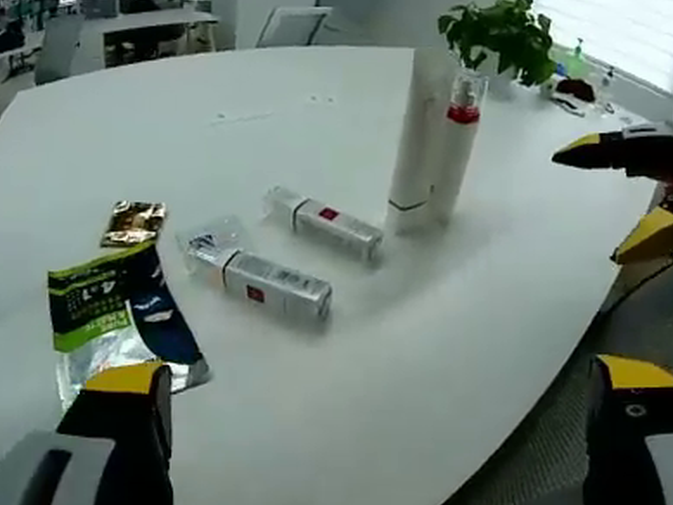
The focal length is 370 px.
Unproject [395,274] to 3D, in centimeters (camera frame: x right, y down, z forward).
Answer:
(5.4, 2.0, 33.5)

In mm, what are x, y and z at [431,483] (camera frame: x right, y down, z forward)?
(54, 147, 191)

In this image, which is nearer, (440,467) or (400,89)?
(440,467)

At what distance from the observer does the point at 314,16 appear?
49.55 inches

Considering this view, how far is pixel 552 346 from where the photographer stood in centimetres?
27.4

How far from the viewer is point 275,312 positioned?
0.286 meters

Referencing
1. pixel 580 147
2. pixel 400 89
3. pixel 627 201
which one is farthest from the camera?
pixel 400 89

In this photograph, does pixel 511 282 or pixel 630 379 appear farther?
pixel 511 282

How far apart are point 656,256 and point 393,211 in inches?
9.86

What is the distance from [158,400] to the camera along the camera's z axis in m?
0.089

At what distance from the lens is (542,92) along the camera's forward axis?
108.7cm

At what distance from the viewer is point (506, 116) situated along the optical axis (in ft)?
2.528

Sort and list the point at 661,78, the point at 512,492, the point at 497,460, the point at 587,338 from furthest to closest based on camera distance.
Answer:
the point at 661,78 → the point at 587,338 → the point at 497,460 → the point at 512,492

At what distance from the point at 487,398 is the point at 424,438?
5.9 centimetres

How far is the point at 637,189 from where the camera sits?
552 mm

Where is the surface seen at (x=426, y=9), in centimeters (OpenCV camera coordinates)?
(72.2, -200.4, 248.3)

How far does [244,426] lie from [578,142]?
1.107 ft

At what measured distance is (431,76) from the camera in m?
0.276

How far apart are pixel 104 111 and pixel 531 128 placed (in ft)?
3.076

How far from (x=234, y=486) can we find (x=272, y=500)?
24 mm

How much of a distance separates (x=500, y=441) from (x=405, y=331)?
0.117 m

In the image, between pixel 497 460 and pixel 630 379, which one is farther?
pixel 497 460

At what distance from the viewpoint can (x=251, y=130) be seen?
54.7 cm
